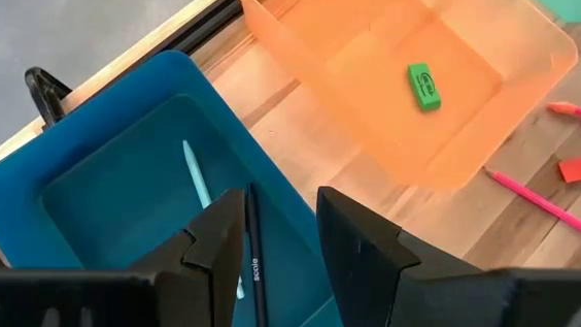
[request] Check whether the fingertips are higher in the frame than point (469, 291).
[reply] Yes.
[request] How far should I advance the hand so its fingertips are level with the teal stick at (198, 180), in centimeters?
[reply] 18 centimeters ahead.
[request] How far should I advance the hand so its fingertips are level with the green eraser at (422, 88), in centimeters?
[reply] 24 centimeters ahead.
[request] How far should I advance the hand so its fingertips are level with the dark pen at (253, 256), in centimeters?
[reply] 15 centimeters ahead.
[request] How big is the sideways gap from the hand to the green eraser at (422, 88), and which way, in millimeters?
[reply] Estimate: 157 millimeters to the right.
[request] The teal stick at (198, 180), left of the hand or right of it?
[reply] Left.
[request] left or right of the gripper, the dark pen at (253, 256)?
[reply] The answer is left.
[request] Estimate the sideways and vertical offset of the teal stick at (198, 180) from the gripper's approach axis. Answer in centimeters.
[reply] Go 6 centimeters to the left and 8 centimeters down.
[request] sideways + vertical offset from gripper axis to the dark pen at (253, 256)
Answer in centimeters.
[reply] Aligning the claw with the dark pen at (253, 256) in gripper coordinates takes 1 centimeter to the left and 14 centimeters down.
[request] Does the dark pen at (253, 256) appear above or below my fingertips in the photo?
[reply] In the photo, the dark pen at (253, 256) is below the fingertips.
